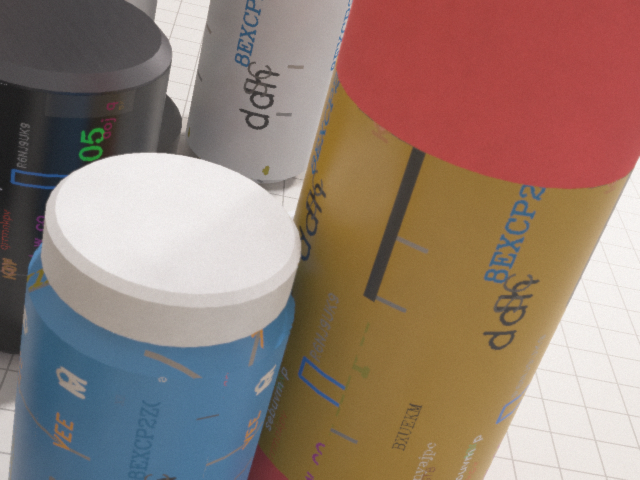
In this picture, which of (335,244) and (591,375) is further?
(591,375)

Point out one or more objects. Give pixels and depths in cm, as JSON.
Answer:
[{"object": "jar", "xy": [152, 323], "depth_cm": 21.1}]

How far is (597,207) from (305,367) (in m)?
0.084

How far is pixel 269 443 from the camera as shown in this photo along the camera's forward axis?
0.282 meters

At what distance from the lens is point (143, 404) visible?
0.221 m

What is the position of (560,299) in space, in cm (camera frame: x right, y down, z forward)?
(5.8, 1.4, 24.6)

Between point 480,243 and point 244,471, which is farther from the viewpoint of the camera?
point 244,471

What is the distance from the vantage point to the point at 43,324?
0.731 ft

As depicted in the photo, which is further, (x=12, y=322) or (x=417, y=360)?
(x=12, y=322)

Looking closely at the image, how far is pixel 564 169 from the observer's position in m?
0.214

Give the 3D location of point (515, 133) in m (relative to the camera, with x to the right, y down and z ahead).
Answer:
(0.040, -0.022, 0.208)

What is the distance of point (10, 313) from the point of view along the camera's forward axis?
333 millimetres

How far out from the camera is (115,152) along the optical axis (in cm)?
31.1

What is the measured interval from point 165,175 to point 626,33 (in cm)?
11.0

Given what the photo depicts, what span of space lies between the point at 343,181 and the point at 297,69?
21.2 cm

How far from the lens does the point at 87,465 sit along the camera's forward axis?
23.4cm

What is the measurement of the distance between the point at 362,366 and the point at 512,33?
0.303 ft

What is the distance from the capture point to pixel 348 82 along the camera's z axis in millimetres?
229
